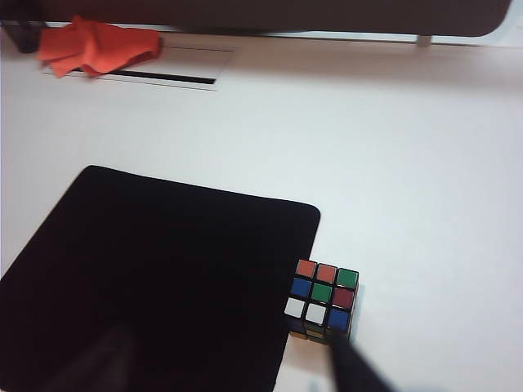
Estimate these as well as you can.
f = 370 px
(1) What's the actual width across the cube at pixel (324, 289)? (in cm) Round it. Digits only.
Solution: 6
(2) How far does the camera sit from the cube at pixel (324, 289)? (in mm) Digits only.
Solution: 334
